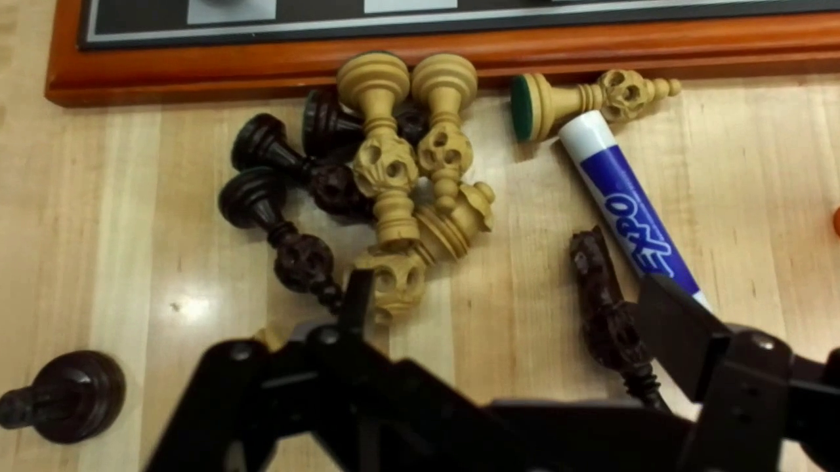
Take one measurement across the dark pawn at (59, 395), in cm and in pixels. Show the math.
Actual span ≈ 3.5 cm
Edge pixels: (41, 369), (90, 438)
Span in the image = √((90 − 41)² + (438 − 369)²) = 85 px
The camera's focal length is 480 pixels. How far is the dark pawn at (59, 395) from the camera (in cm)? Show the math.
Depth = focal length × actual span ÷ span in the image = 480 × 3.5 ÷ 85 = 19.8 cm
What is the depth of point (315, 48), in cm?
20.6
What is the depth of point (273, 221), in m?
0.191
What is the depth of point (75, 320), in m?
0.210
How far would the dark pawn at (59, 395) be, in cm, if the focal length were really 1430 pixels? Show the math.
Depth = focal length × actual span ÷ span in the image = 1430 × 3.5 ÷ 85 = 58.9 cm
